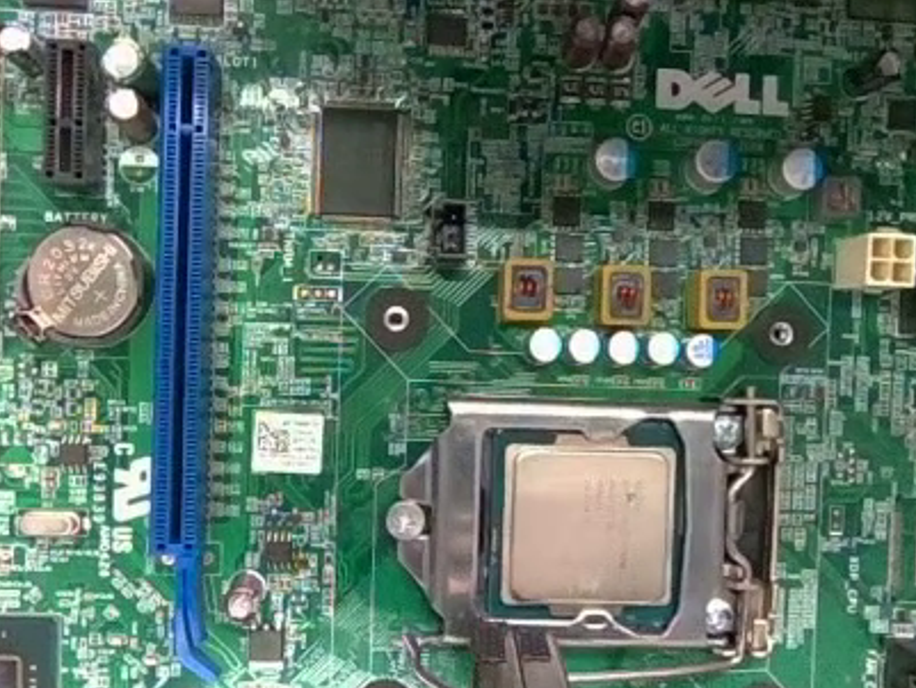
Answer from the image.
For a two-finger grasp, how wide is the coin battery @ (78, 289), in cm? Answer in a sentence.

The coin battery @ (78, 289) is approximately 2 cm in width.

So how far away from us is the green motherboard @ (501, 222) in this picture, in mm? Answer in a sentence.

The green motherboard @ (501, 222) sits 173 mm from the camera.

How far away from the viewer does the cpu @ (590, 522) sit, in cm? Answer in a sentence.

The distance from the camera to the cpu @ (590, 522) is 17 cm.

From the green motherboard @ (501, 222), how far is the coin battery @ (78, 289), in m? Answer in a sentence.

The green motherboard @ (501, 222) and the coin battery @ (78, 289) sit about 0.08 m from each other.

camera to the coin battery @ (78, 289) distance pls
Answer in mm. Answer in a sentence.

Measured from the camera, the coin battery @ (78, 289) is 161 mm away.

